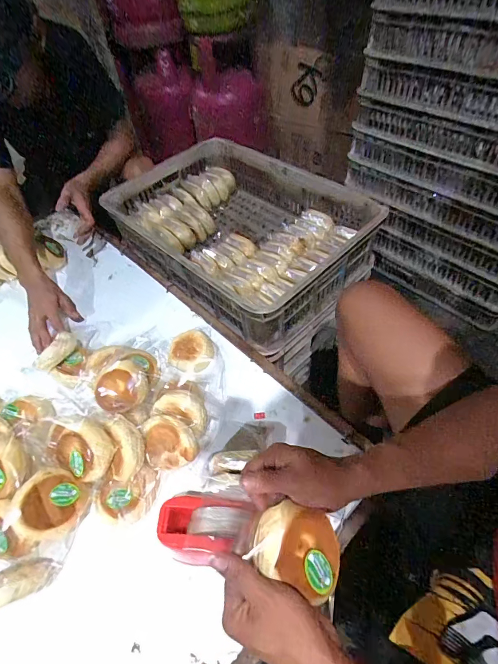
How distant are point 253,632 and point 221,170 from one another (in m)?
1.040

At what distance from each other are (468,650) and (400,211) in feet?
3.063

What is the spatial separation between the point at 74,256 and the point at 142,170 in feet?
1.025

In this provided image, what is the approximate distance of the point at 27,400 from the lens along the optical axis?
67.6cm

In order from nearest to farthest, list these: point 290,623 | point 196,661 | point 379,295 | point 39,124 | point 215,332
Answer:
1. point 290,623
2. point 196,661
3. point 379,295
4. point 215,332
5. point 39,124

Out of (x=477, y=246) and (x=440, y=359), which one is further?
(x=477, y=246)

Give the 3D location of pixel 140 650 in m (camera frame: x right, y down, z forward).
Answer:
(-0.142, 0.415, 0.464)

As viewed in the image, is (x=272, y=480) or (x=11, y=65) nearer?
(x=272, y=480)

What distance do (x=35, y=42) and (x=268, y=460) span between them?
41.50 inches

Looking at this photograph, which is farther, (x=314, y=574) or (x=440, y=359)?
(x=440, y=359)

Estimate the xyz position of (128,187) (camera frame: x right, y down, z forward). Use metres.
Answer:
(-0.349, -0.420, 1.029)

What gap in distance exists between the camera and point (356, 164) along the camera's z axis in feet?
3.367

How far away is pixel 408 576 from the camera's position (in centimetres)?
50.0

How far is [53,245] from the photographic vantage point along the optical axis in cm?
96.1

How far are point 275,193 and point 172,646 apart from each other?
0.957 meters

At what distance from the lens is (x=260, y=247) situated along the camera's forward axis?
0.844 metres

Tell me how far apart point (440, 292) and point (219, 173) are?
0.729m

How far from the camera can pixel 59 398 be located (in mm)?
666

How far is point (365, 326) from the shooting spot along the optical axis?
59.7 cm

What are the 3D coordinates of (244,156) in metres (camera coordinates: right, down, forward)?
(-0.013, -0.489, 0.989)

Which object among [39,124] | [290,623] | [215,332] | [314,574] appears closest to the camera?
[290,623]

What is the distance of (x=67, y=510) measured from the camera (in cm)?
51.1

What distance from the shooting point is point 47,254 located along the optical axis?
941 mm
